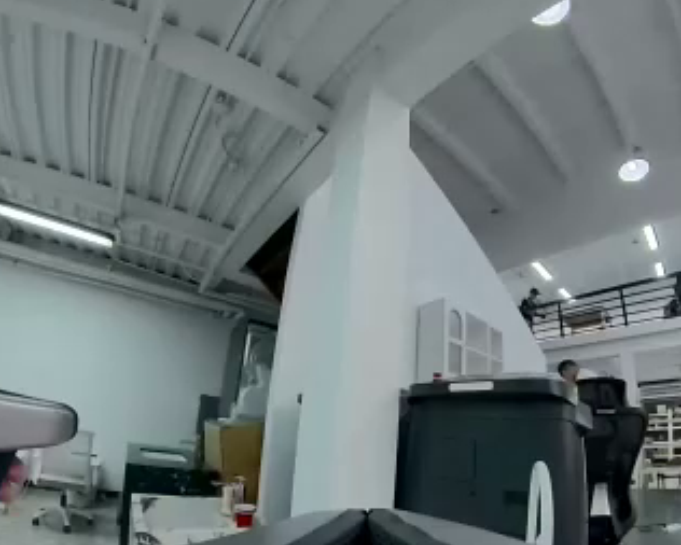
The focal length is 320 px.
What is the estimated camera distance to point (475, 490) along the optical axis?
2.398 ft

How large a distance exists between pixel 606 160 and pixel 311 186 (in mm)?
5703

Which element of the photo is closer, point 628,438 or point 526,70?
point 628,438

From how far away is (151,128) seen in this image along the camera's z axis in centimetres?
221.7

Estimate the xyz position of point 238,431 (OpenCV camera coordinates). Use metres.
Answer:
(-0.604, 0.883, 1.672)

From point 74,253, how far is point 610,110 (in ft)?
25.756

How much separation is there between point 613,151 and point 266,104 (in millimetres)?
5933

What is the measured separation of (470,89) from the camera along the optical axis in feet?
15.404

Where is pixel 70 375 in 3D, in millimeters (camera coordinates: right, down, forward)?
(-3253, 1040, 3173)

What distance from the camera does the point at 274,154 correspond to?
7.927 ft

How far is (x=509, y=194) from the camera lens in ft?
20.611

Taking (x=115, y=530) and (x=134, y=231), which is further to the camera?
(x=134, y=231)

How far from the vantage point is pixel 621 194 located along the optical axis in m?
4.863

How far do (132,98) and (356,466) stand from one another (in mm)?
2390

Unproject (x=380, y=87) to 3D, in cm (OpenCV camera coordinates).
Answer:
(17.5, -89.2, 152.3)

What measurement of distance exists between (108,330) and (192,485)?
3.044 m

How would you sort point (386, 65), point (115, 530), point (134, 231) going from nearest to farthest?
point (386, 65) < point (115, 530) < point (134, 231)

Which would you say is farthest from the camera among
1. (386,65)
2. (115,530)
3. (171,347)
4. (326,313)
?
(171,347)

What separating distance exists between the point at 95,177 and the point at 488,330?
380.4cm

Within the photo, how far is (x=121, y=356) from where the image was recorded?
3.600 meters

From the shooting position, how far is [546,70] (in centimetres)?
413.0

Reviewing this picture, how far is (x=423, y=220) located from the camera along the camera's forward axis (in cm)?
312.3
